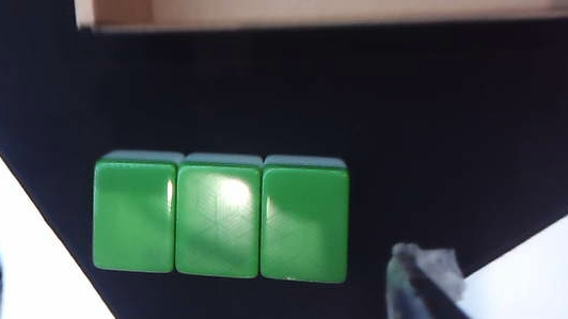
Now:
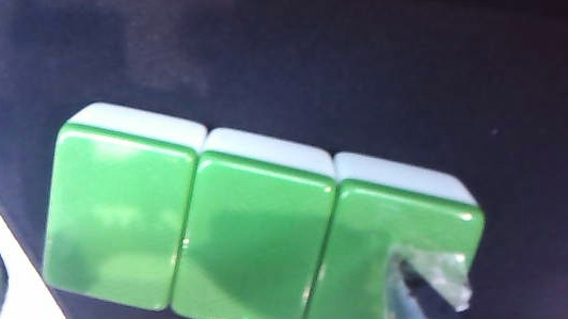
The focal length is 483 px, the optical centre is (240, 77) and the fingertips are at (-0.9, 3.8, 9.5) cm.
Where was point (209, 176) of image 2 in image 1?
[185, 177]
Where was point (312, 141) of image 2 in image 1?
[250, 152]
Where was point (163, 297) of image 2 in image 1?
[170, 262]
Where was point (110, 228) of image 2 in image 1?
[131, 220]
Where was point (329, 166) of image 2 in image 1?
[257, 161]
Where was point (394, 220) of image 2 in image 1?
[296, 183]
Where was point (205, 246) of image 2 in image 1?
[190, 222]
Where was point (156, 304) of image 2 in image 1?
[166, 268]
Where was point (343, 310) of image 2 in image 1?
[280, 249]
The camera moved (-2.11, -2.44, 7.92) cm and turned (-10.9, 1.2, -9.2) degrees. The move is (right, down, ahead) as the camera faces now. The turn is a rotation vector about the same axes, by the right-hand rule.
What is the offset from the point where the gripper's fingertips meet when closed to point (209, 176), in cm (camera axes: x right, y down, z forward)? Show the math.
Same point in image 1: (185, 177)
Lens distortion: small
Without the rotation = (185, 177) rotated by (10.9, -1.2, 9.2) degrees = (168, 74)
Parallax in y = 74 - 176 = -102 px
Pixels from centre = 74 - 77 = -3 px
Depth = (focal length × move down - pixels from centre × move ahead) / parallax = (483 × (-2.44) - (-3) × 7.92) / (-102) = (-1178.52 - (-23.76)) / (-102) = -1154.76 / (-102) = 11.3 cm
Right of the camera = (x - centre x) × depth / focal length = (209 - 240) × 11.3 / 483 = -0.7 cm
Down from the camera = (y - centre y) × depth / focal length = (176 - 77) × 11.3 / 483 = 2.3 cm
Offset = (right, down, depth) - fingertips = (-0.7, 2.3, 11.3) - (-0.9, 3.8, 9.5) = (0.2, -1.5, 1.8) cm
Is that point where the fingertips would close? no
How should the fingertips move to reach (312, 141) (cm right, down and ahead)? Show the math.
Same point in image 1: (250, 152)
Lens distortion: small
Without the rotation = (250, 152) rotated by (10.9, -1.2, 9.2) degrees = (235, 60)
Parallax in y = 60 - 141 = -81 px
Pixels from centre = 60 - 77 = -17 px
Depth = (focal length × move down - pixels from centre × move ahead) / parallax = (483 × (-2.44) - (-17) × 7.92) / (-81) = (-1178.52 - (-134.64)) / (-81) = -1043.88 / (-81) = 12.9 cm
Right of the camera = (x - centre x) × depth / focal length = (312 - 240) × 12.9 / 483 = 1.9 cm
Down from the camera = (y - centre y) × depth / focal length = (141 - 77) × 12.9 / 483 = 1.7 cm
Offset = (right, down, depth) - fingertips = (1.9, 1.7, 12.9) - (-0.9, 3.8, 9.5) = (2.8, -2.1, 3.4) cm
Is that point where the fingertips would close? no
